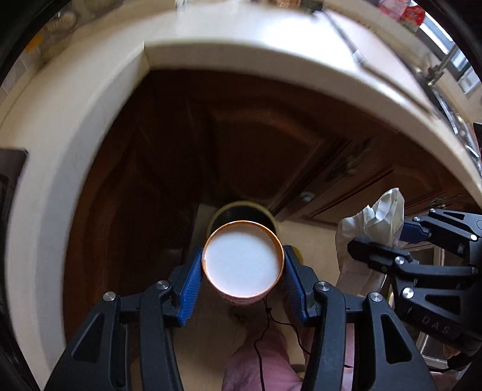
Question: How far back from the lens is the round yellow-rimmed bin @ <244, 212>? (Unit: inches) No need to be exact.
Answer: Approximately 27 in.

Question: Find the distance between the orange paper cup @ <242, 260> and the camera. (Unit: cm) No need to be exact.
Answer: Approximately 11 cm.

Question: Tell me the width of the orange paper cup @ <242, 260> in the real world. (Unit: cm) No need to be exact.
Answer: Approximately 5 cm.

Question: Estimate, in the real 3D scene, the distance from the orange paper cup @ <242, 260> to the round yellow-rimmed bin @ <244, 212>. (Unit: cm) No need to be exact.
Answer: Approximately 57 cm.

